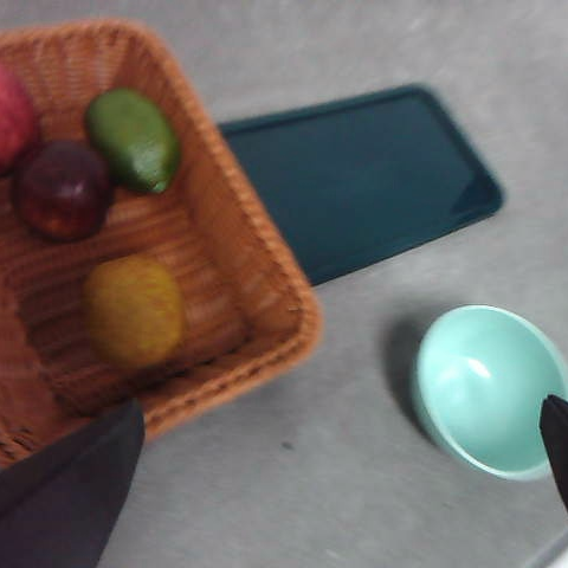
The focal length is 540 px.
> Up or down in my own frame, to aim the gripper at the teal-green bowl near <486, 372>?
Down.
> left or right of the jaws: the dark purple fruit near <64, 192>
Left.
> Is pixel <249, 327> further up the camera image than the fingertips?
Yes.
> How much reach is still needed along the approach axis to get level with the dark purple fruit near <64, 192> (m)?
Approx. 0.228 m.
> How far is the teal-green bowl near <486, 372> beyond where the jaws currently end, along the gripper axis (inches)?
Approx. 11.0 in.
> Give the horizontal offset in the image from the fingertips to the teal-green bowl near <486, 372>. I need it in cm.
Right: 11.4 cm.
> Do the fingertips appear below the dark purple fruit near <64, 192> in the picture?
Yes.
